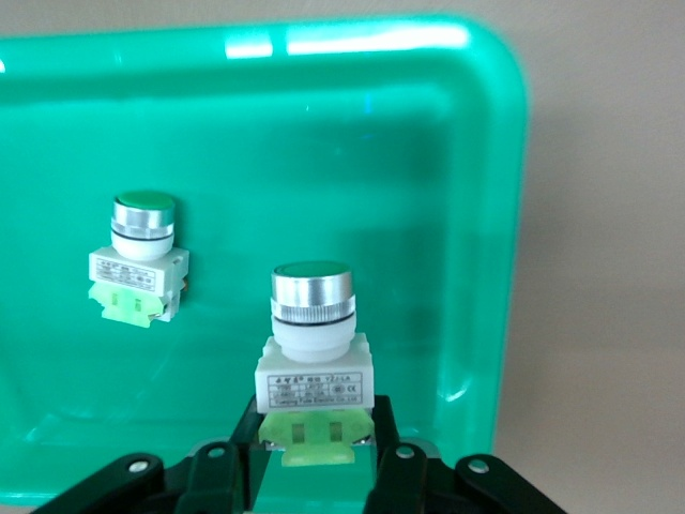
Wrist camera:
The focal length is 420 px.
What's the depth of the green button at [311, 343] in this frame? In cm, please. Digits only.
13.6
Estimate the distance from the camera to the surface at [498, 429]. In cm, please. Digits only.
25.2
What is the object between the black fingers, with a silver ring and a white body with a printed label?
It is an electrical push button switch.
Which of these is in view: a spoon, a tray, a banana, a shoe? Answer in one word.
Tray
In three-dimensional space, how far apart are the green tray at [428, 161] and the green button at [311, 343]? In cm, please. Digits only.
10.7
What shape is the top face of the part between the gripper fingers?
Round, like a disc
